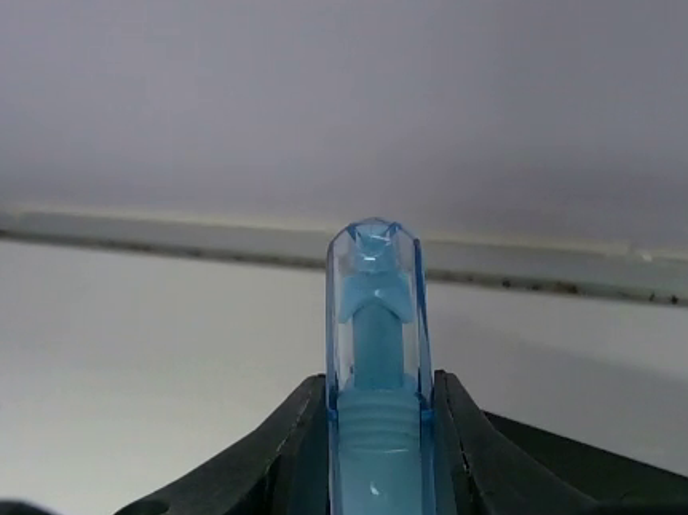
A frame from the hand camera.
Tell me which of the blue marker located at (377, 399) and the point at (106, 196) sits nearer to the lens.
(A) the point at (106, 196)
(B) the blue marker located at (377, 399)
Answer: B
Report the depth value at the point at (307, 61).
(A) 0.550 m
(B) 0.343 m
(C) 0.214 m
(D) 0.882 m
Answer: B
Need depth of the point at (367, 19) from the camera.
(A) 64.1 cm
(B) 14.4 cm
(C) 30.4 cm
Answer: C
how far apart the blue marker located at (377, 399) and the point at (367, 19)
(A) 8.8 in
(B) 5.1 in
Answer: A
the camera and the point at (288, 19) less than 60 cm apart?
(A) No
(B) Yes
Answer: B
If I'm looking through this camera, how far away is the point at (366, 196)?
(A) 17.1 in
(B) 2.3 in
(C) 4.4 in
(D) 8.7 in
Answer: A
